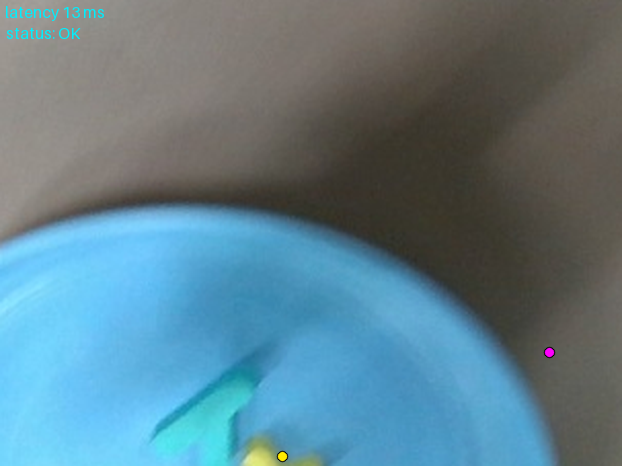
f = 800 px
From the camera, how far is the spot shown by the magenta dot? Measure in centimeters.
I'd say 22 cm.
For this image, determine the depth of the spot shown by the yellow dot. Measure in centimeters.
About 23 cm from the camera.
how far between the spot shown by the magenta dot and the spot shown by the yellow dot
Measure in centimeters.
Somewhere around 8 cm.
